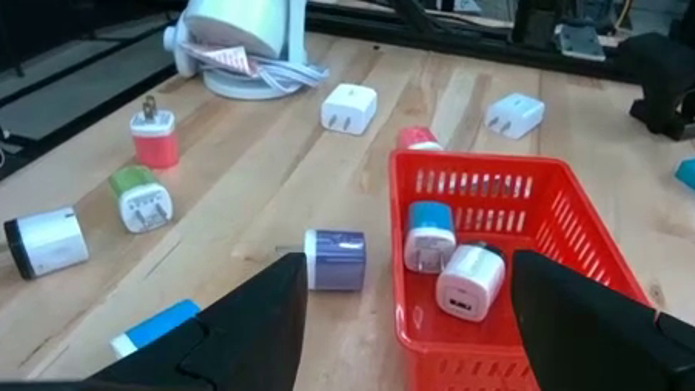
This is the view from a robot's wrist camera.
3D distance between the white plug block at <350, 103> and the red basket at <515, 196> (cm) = 17.7
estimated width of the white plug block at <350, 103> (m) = 0.046
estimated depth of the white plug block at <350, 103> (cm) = 43.8
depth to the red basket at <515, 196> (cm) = 32.7
